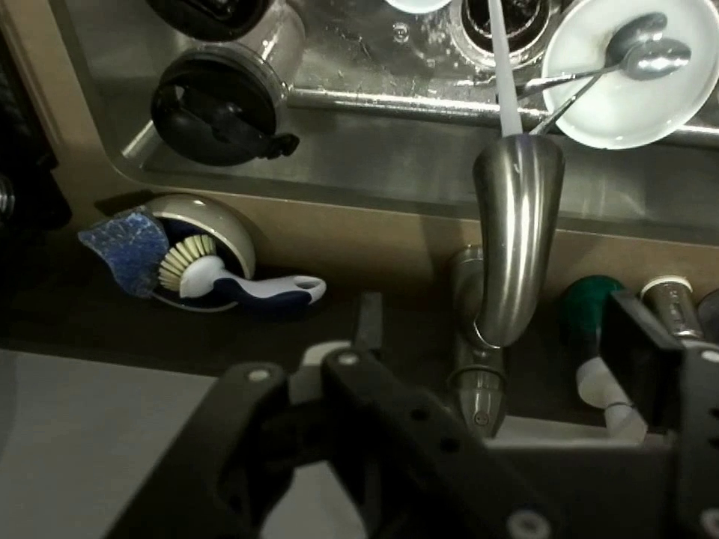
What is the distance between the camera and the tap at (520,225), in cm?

Roughly 28.5 centimeters.

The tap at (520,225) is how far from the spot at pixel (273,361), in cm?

Approximately 36.2 centimeters.

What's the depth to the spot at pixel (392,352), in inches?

22.9 inches, roughly.

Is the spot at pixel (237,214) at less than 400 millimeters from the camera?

no

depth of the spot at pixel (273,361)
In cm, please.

Somewhere near 58.0 centimeters.

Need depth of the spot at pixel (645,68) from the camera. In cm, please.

Somewhere near 52.9 centimeters.

